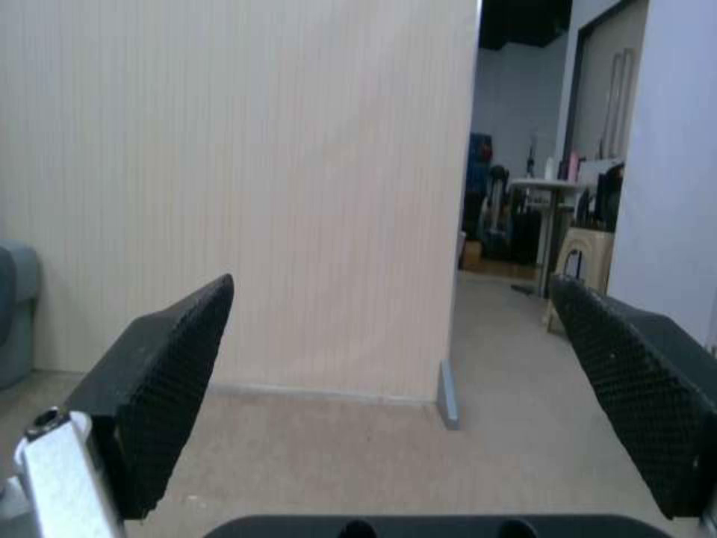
Of the spot at pixel (222, 389) and the spot at pixel (618, 45), the shallower in depth is the spot at pixel (222, 389).
Between the spot at pixel (420, 252) and the spot at pixel (642, 255), the greater distance from the camera belongs to the spot at pixel (642, 255).
The camera depth at the spot at pixel (101, 265) is forty-one inches.
